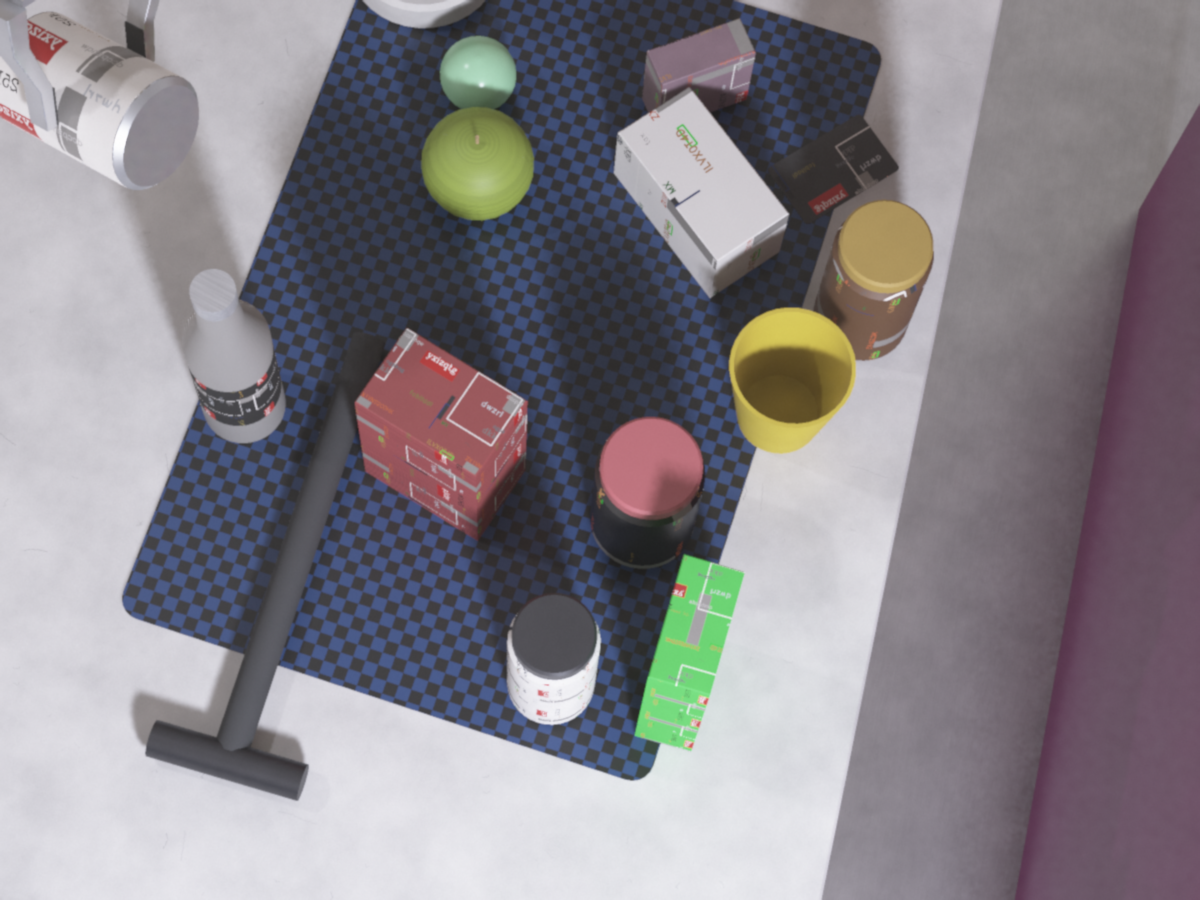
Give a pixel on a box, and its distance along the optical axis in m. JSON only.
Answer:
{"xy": [700, 192], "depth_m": 1.988}

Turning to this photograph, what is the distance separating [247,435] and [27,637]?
21.1 cm

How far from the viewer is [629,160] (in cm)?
201.6

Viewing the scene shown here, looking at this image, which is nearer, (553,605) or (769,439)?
(553,605)

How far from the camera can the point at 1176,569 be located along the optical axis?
2229 mm

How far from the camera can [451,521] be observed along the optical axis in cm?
197.6

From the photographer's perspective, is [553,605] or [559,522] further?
[559,522]

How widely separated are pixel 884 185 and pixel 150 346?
1.836ft

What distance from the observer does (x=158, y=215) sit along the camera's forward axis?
2050 mm

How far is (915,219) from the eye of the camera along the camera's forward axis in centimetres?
190.6

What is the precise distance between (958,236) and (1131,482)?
1.458 feet

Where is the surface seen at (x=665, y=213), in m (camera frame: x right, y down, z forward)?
(0.048, -0.173, 2.015)

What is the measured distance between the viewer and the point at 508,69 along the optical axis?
204.5cm

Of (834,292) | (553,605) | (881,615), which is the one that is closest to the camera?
(553,605)

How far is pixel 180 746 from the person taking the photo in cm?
190.3

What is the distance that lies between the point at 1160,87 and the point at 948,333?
371mm

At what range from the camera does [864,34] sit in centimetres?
211.5

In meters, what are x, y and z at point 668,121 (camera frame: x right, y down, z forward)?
(0.050, -0.238, 2.004)
